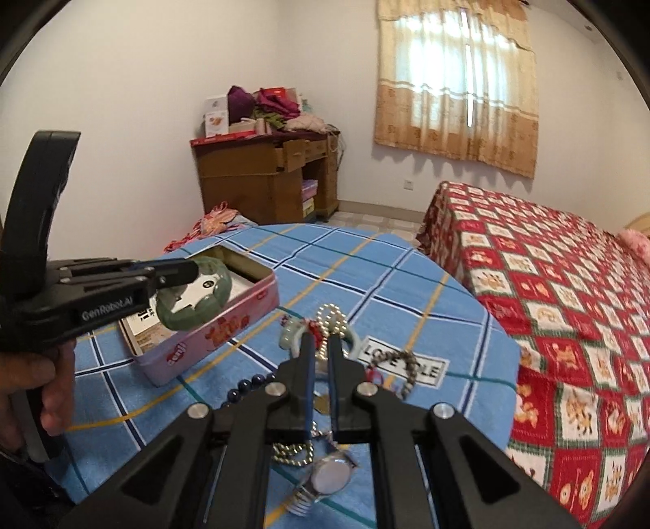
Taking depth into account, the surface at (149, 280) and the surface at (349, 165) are two hundred thirty centimetres apart.
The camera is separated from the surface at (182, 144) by one hundred fourteen centimetres.
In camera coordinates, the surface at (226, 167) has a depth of one hundred twenty-six centimetres.
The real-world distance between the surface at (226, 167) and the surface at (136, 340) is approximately one hundred twenty-seven centimetres.
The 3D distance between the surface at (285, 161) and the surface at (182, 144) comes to sixty-five centimetres.
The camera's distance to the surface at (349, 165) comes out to two hundred fourteen centimetres.
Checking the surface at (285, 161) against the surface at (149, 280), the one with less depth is the surface at (149, 280).
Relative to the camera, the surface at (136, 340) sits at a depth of twenty-five centimetres.
